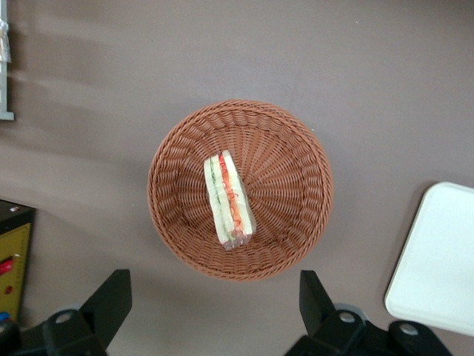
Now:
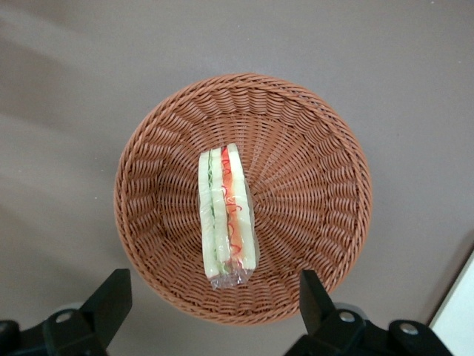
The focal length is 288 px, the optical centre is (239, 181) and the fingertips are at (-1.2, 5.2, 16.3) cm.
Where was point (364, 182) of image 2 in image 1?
[324, 164]
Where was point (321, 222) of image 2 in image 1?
[301, 197]
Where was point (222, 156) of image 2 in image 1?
[220, 161]
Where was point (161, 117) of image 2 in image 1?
[172, 140]
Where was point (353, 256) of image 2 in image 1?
[325, 218]
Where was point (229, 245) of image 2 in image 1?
[233, 221]
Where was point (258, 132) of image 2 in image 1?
[243, 138]
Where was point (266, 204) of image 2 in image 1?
[258, 190]
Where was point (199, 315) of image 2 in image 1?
[221, 277]
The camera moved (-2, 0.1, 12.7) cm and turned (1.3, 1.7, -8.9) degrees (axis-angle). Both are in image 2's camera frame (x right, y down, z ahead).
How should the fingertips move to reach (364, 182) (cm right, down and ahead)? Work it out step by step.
Same point in image 1: (324, 164)
Lens distortion: small
Without the rotation = (324, 164) rotated by (-1.3, -1.7, 8.9) degrees = (316, 183)
Disparity in x = 316 - 364 = -48 px
Pixels from centre = 316 - 239 = 77 px
Depth = (focal length * move right - pixels from centre * move ahead) / disparity = (288 * (-2) - 77 * 12.7) / (-48) = (-576 - 977.9) / (-48) = -1553.9 / (-48) = 32.4 cm
Right of the camera: about 14.2 cm
Down from the camera: about 0.1 cm
Offset = (right, down, depth) - fingertips = (14.2, 0.1, 32.4) - (-1.2, 5.2, 16.3) = (15.4, -5.1, 16.1) cm
Is that point where the fingertips would close? no
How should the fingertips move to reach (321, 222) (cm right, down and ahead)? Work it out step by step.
Same point in image 1: (301, 197)
Lens distortion: small
Without the rotation = (301, 197) rotated by (-1.3, -1.7, 8.9) degrees = (289, 212)
Disparity in x = 289 - 321 = -32 px
Pixels from centre = 289 - 239 = 50 px
Depth = (focal length * move right - pixels from centre * move ahead) / disparity = (288 * (-2) - 50 * 12.7) / (-32) = (-576 - 635) / (-32) = -1211 / (-32) = 37.8 cm
Right of the camera = (x - centre x) * depth / focal length = (321 - 239) * 37.8 / 288 = 10.8 cm
Down from the camera = (y - centre y) * depth / focal length = (222 - 181) * 37.8 / 288 = 5.4 cm
Offset = (right, down, depth) - fingertips = (10.8, 5.4, 37.8) - (-1.2, 5.2, 16.3) = (12.0, 0.2, 21.5) cm
Is that point where the fingertips would close? no
